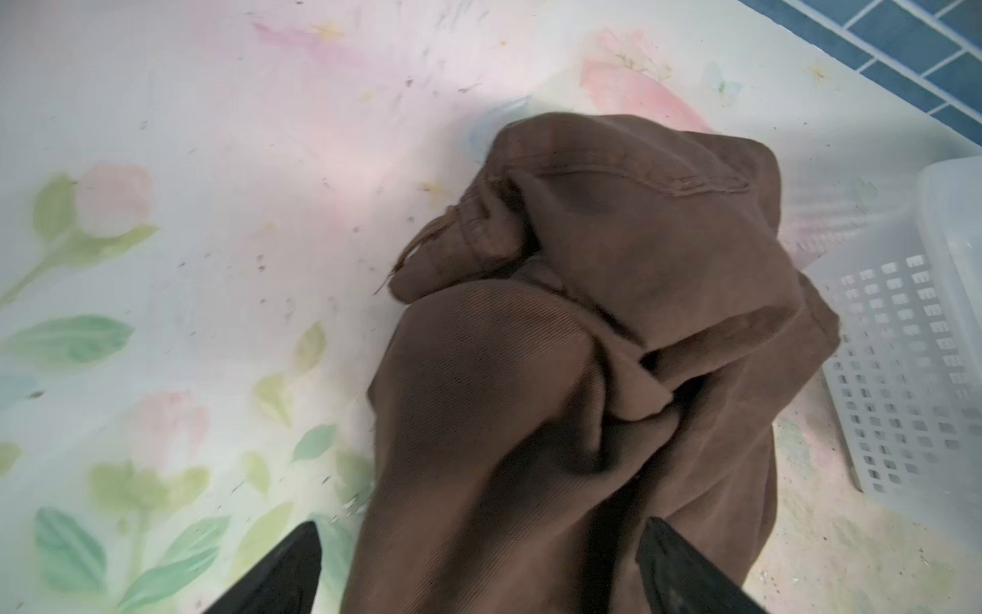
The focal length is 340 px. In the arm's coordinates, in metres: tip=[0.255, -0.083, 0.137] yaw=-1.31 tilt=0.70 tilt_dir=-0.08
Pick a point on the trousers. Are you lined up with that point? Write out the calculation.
Trousers: at (583, 346)
Spot straight below the gripper: (443, 490)
Gap right in the picture ~ 0.059 m
Gap up in the picture ~ 0.055 m
Picture right, in the arm's axes = (cos(yaw), sin(yaw)) = (cos(-1.31), sin(-1.31)) = (0.258, -0.966)
Picture up, in the arm's axes = (-sin(yaw), cos(yaw)) = (0.966, 0.258)
Move = gap right * picture right + gap up * picture up = 0.059 * (0.258, -0.966) + 0.055 * (0.966, 0.258) = (0.068, -0.043) m
Target = tip + move = (0.255, -0.083) + (0.068, -0.043) = (0.323, -0.126) m
Distance to move = sqrt(0.068**2 + (-0.043)**2) = 0.080 m
Lined up (within 0.02 m)? 0.080 >= 0.02, so no
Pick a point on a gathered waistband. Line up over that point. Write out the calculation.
Gathered waistband: at (478, 234)
Spot straight below the gripper: (443, 490)
Gap right in the picture ~ 0.019 m
Gap up in the picture ~ 0.112 m
Picture right, in the arm's axes = (cos(yaw), sin(yaw)) = (cos(-1.31), sin(-1.31)) = (0.258, -0.966)
Picture up, in the arm's axes = (-sin(yaw), cos(yaw)) = (0.966, 0.258)
Move = gap right * picture right + gap up * picture up = 0.019 * (0.258, -0.966) + 0.112 * (0.966, 0.258) = (0.113, 0.011) m
Target = tip + move = (0.255, -0.083) + (0.113, 0.011) = (0.368, -0.072) m
Distance to move = sqrt(0.113**2 + 0.011**2) = 0.114 m
Lined up already (within 0.02 m)? 0.114 >= 0.02, so no
